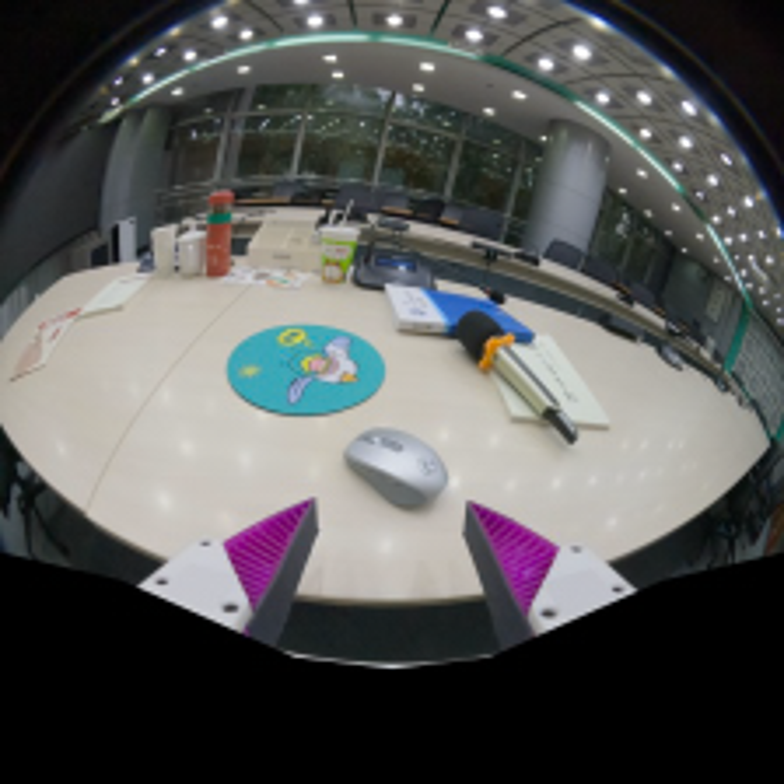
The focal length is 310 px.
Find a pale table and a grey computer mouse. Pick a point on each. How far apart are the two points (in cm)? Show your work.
Pale table: pixel (141, 421), depth ≈ 26.1 cm
Grey computer mouse: pixel (397, 463), depth ≈ 26.1 cm
Gap in the image plane ≈ 29.5 cm
Depth gap = 26.1 - 26.1 = 0.0 cm
Distance = sqrt(gap in the image plane^2 + depth gap^2) = sqrt(29.5^2 + 0.0^2) = 29.5 cm
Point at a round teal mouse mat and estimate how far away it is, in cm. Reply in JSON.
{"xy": [309, 365], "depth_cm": 40.1}
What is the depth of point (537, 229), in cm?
336.7
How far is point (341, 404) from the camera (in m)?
0.353
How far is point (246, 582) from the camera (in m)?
0.079
